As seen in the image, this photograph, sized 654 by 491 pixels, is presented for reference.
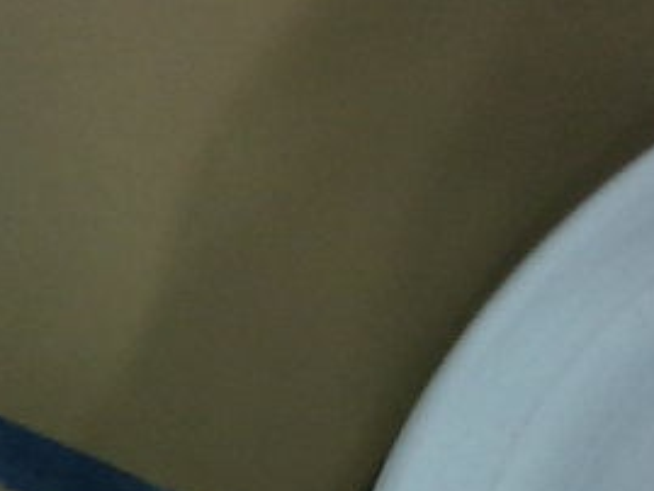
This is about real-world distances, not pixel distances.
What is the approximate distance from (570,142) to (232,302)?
59 mm

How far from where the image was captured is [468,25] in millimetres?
175

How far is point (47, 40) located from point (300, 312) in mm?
56

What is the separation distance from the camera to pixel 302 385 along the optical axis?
178mm

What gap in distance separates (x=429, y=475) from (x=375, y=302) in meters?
0.029

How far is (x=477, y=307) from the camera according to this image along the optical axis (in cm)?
18.2

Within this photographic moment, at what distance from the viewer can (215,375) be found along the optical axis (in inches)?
6.89

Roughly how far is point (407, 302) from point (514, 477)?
0.105 feet

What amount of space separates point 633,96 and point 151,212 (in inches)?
3.05

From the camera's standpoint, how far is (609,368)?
177mm

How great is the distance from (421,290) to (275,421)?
1.23 inches

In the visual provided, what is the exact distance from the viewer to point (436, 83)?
6.91 inches

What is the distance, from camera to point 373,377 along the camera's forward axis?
180mm

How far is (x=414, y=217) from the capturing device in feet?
0.583

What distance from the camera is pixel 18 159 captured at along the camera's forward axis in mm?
165

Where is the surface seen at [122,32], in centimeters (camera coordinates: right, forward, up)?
(-3.0, 16.6, 3.1)

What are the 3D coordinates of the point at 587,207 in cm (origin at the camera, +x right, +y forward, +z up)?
(3.7, 16.3, 0.5)

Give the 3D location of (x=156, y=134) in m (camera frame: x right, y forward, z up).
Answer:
(-0.025, 0.169, 0.016)
